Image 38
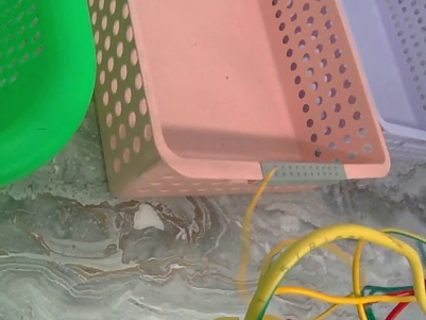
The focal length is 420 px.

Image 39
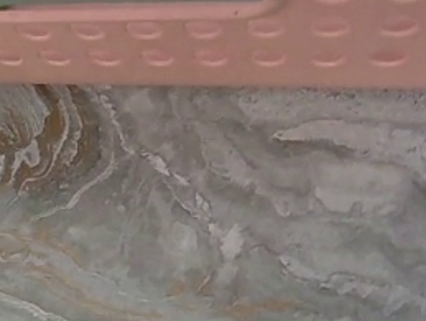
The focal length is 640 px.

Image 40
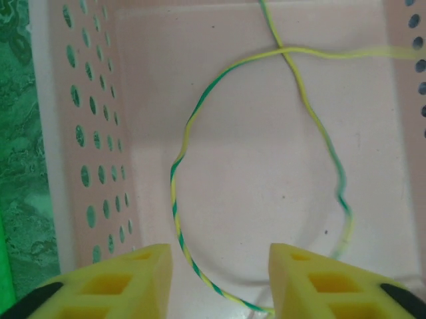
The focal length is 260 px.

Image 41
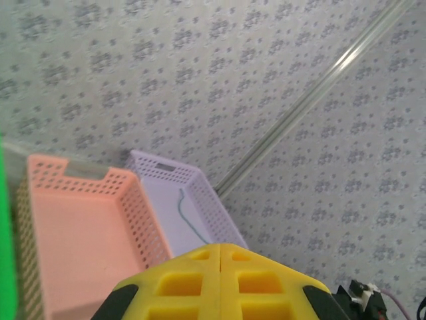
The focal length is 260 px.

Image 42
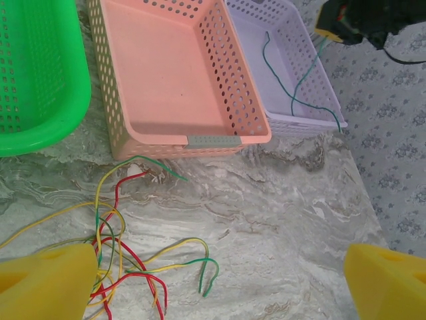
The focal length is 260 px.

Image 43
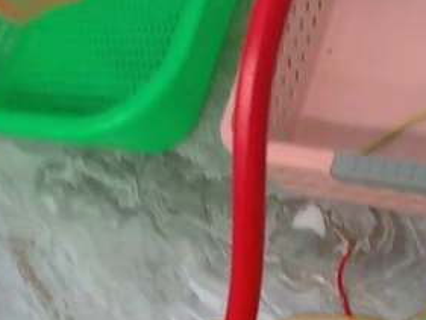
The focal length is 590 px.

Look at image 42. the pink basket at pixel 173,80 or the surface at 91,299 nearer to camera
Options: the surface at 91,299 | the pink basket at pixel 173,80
the surface at 91,299
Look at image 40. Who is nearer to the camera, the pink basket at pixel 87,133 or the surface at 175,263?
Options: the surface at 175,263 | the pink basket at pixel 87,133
the pink basket at pixel 87,133
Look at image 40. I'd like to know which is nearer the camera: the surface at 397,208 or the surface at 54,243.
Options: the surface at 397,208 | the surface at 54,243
the surface at 54,243
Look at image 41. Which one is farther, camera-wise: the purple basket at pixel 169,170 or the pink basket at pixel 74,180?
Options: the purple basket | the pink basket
the purple basket
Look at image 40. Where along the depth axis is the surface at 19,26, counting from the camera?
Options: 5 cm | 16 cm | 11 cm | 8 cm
16 cm
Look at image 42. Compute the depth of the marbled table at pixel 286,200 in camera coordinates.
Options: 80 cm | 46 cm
46 cm
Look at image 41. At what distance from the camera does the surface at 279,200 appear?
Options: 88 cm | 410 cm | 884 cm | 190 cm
88 cm
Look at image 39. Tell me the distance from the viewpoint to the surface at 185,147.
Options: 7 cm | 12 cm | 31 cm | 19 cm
19 cm
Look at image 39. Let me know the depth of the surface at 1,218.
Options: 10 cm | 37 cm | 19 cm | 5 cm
19 cm
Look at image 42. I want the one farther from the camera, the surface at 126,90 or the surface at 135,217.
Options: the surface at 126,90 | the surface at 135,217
the surface at 126,90
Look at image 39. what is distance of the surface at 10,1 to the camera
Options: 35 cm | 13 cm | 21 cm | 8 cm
13 cm
